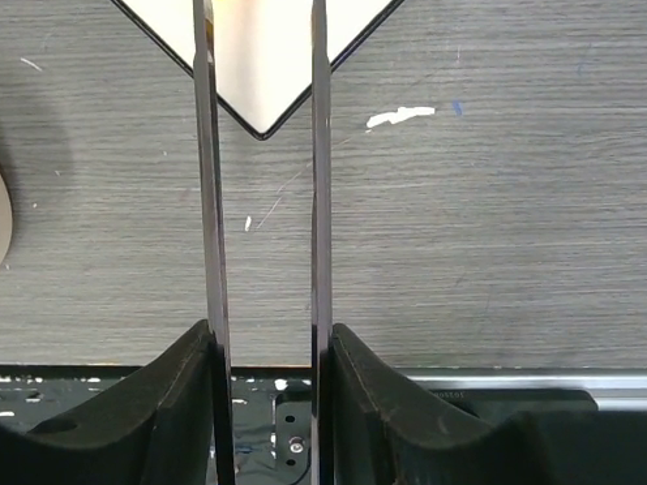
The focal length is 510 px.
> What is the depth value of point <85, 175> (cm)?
24.8 cm.
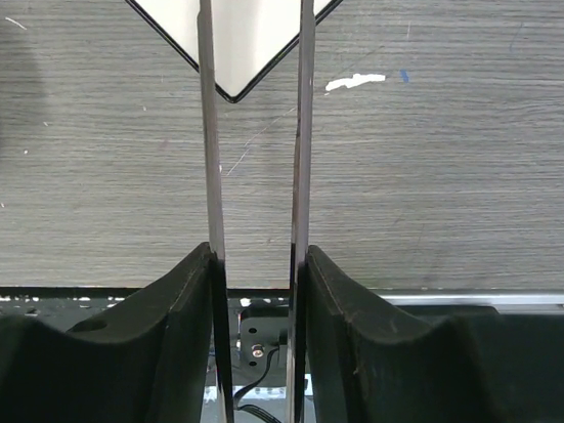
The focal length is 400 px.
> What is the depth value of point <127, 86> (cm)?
20.6 cm.
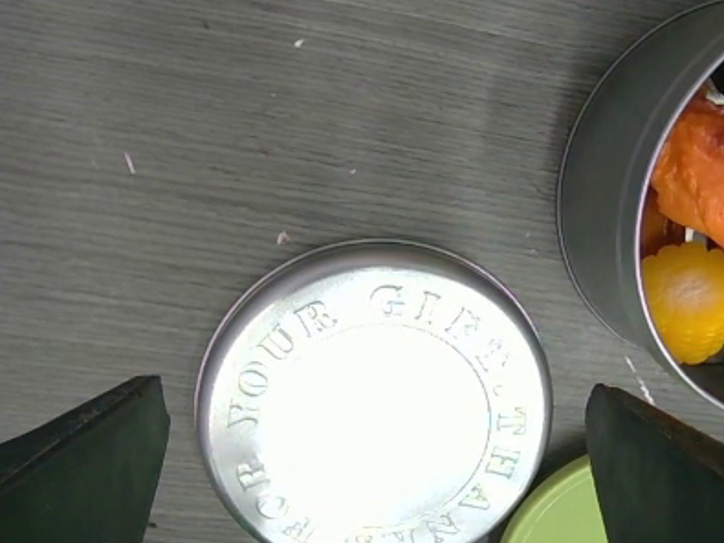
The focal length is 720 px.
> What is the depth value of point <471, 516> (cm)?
27.3 cm.
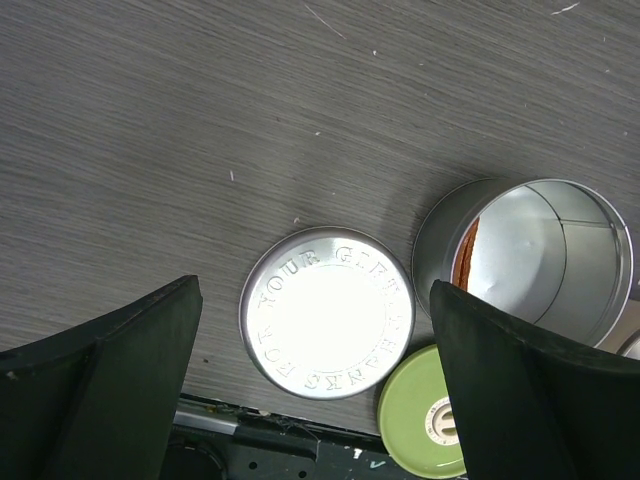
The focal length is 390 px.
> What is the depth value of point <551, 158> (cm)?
31.7 cm.
